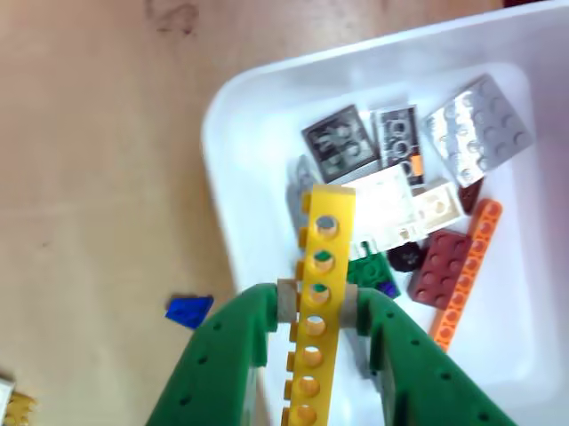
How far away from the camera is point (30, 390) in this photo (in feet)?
0.86

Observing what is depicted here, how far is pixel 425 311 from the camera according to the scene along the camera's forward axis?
239 mm

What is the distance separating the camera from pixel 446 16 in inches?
8.07

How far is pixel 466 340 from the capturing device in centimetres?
24.9

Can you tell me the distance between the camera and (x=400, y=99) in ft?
0.72

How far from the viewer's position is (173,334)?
0.806 ft

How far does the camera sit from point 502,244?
235mm
